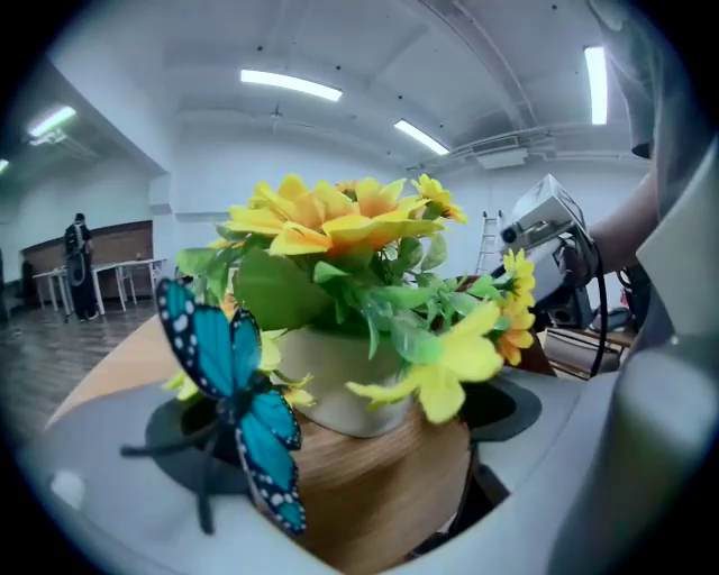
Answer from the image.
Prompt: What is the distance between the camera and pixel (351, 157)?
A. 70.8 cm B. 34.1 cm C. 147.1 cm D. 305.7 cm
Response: D.

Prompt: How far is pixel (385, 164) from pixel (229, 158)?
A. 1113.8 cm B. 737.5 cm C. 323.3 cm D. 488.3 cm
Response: C.

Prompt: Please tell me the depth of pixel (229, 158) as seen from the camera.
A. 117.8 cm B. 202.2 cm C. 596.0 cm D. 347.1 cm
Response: B.

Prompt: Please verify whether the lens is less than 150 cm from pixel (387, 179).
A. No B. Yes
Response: A.

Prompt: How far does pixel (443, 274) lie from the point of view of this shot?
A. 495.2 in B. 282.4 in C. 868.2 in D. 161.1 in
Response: D.

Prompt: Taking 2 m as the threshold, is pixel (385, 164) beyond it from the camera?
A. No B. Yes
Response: B.

